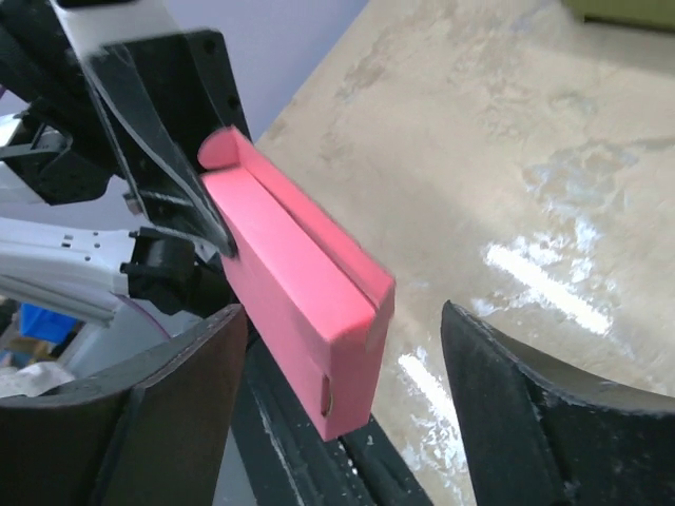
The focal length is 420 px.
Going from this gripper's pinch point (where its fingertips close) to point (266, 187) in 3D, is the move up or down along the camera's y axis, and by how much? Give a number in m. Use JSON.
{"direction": "up", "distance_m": 0.054}

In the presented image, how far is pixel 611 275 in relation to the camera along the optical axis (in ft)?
1.011

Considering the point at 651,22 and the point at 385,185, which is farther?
the point at 385,185

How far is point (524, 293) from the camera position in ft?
1.125

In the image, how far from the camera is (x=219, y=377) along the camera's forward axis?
0.116 m

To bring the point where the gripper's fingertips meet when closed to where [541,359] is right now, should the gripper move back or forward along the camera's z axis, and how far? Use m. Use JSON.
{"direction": "back", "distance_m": 0.060}

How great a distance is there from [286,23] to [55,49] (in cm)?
51.6

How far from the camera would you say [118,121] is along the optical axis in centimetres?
22.4

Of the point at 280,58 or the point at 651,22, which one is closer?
the point at 651,22

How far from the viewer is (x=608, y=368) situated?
0.935 ft

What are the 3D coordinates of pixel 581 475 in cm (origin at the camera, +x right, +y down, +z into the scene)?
(3.6, 3.3, 6.2)

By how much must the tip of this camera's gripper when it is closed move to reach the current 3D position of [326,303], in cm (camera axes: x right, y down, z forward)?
(-0.6, -0.1, 0.9)

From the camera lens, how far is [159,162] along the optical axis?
0.214m

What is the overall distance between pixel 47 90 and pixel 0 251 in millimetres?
238

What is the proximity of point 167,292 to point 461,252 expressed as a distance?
33.3cm

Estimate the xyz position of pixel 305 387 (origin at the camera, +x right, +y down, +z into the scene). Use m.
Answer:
(-0.019, 0.060, 0.194)

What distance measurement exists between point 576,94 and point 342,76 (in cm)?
38.3

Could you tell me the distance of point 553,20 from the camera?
0.446 m

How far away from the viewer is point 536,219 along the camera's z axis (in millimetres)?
363

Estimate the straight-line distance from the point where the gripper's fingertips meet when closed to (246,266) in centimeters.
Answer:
7.4

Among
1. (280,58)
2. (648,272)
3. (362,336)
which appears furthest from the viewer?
(280,58)

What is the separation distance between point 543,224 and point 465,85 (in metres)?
0.219

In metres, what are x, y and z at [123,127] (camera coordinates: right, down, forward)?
(-0.115, -0.068, 0.212)

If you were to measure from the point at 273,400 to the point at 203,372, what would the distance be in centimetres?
37.8

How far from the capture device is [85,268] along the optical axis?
45.0 centimetres

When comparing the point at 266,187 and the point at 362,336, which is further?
the point at 266,187

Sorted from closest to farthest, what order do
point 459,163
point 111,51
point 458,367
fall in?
point 458,367
point 111,51
point 459,163
